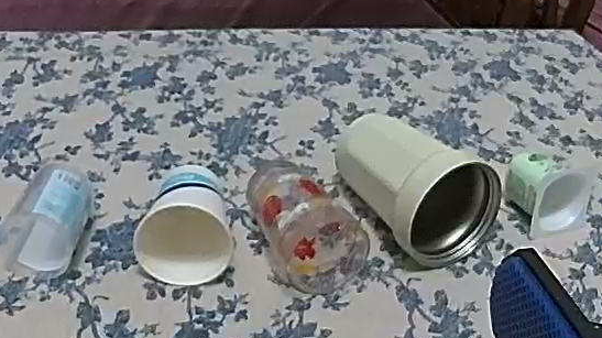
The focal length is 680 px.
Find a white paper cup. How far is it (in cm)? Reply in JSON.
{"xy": [181, 239], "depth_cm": 47.6}
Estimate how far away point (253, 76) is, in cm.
81.3
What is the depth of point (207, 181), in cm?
52.1
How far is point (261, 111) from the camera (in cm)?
73.4
